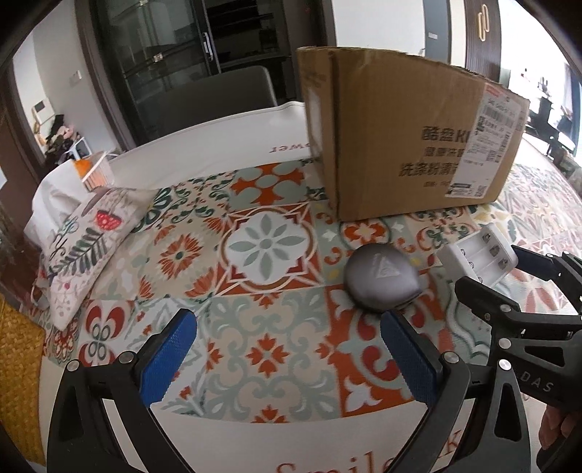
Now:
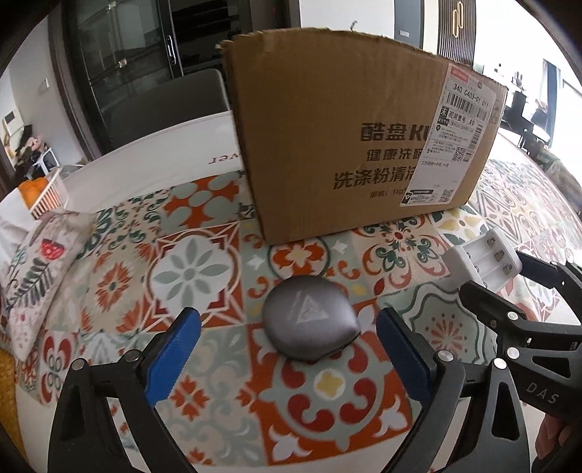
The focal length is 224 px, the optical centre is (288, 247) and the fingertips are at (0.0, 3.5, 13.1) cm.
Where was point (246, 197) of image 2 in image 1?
[315, 181]
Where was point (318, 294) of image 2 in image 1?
[391, 257]
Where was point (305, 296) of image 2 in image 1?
[381, 257]
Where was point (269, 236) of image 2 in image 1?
[342, 213]
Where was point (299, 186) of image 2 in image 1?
[375, 171]
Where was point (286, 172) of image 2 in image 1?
[368, 159]
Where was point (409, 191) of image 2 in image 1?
[452, 184]
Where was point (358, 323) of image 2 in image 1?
[419, 284]
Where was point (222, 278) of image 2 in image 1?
[299, 247]
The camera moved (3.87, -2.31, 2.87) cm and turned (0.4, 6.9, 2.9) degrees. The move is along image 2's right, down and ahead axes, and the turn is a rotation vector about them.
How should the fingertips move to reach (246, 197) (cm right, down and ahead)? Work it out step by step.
Match in image 1: (315, 181)
Lens distortion: small
With the camera's turn undone = (315, 181) rotated by (-0.4, -6.9, -2.9) degrees = (285, 183)
Parallax in x = 285 − 246 = 39 px
Pixels from centre = 285 − 288 = -3 px
Depth = (focal length × move right − pixels from centre × move ahead) ÷ parallax = (224 × 3.87 − (-3) × 2.87) ÷ 39 = (866.88 − (-8.61)) ÷ 39 = 875.49 ÷ 39 = 22.4 cm
Right of the camera ≈ -4.4 cm
Down from the camera ≈ -5.2 cm
Offset = (right, down, depth) − fingertips = (-4.4, -5.2, 22.4) − (0.0, 3.5, 13.1) = (-4.4, -8.7, 9.3) cm
Between the fingers? no
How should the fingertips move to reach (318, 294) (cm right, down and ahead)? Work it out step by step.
Match in image 1: (391, 257)
Lens distortion: too large to triangulate
Estimated depth ≈ 13.0 cm
Right of the camera = (x − centre x) × depth ÷ focal length = (318 − 288) × 13.0 ÷ 224 = 1.7 cm
Down from the camera = (y − centre y) × depth ÷ focal length = (294 − 247) × 13.0 ÷ 224 = 2.7 cm
Offset = (right, down, depth) − fingertips = (1.7, 2.7, 13.0) − (0.0, 3.5, 13.1) = (1.7, -0.8, -0.1) cm
Between the fingers? yes
